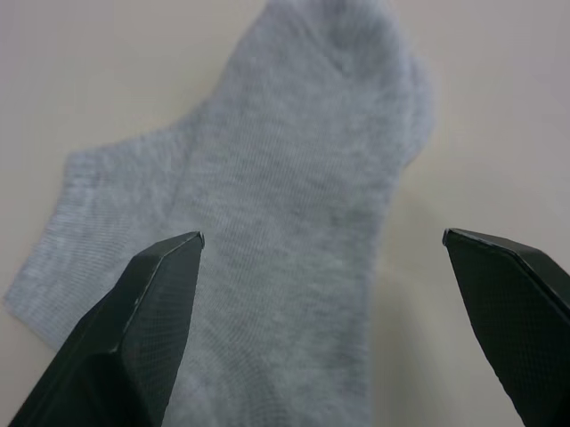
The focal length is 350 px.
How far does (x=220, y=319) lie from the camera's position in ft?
0.347

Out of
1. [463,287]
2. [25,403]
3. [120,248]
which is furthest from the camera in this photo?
[120,248]

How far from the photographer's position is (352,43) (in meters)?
0.141

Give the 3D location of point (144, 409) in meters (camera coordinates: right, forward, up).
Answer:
(-0.025, 0.062, -0.035)

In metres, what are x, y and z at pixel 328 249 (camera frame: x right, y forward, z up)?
(0.014, 0.115, -0.012)

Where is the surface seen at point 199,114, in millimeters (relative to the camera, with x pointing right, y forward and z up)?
(-36, 149, 42)

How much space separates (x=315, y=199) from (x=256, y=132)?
3.6 cm

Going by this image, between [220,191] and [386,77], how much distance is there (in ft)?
0.259

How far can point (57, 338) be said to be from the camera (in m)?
0.113

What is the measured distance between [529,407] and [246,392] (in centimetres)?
6.7

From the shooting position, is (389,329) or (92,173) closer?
(389,329)

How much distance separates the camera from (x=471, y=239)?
8.6 cm

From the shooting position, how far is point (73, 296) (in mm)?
119

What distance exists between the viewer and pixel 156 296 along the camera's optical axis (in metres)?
0.068

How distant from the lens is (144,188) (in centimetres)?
13.6

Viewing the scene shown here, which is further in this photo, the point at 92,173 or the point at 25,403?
the point at 92,173

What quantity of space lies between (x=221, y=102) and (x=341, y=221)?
75mm

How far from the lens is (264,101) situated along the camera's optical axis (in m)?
0.140

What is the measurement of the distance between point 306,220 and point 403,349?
4.9 centimetres

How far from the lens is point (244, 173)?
12.8cm

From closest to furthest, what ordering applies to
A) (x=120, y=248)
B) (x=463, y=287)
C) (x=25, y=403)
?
(x=25, y=403) → (x=463, y=287) → (x=120, y=248)

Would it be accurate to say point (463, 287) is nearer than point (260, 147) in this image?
Yes
